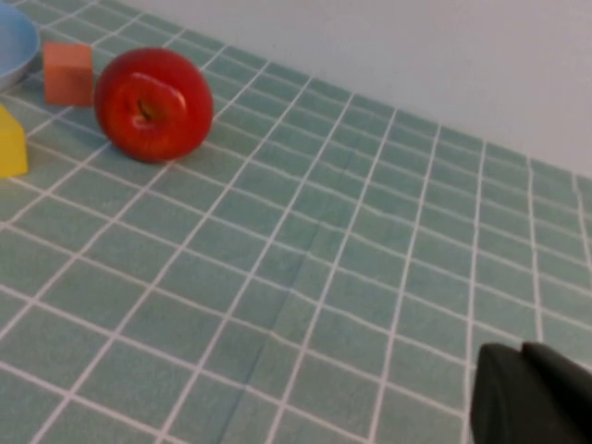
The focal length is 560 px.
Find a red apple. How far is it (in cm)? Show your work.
Pixel: (154, 104)
Edge pixels: (97, 118), (209, 90)
Apparent size = √((209 - 97)² + (118 - 90)²) = 115 px
Physical size ≈ 8.2 cm
Depth = focal length · physical size / apparent size = 560 · 8.2 / 115 = 39.9 cm
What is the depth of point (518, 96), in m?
0.57
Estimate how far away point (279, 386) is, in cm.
30.6
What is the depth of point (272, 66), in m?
0.61
